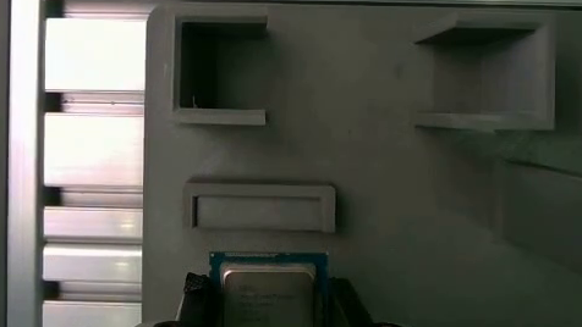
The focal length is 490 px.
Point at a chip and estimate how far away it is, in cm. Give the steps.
Location: (274, 293)
Edge pixels: (223, 310), (322, 310)
Size in the image = 322 - 223 = 99 px
Physical size ≈ 3.0 cm
Depth = focal length × physical size / size in the image = 490 × 3.0 / 99 = 14.8 cm
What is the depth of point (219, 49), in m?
0.196
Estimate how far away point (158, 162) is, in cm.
19.5
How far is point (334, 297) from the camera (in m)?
0.135
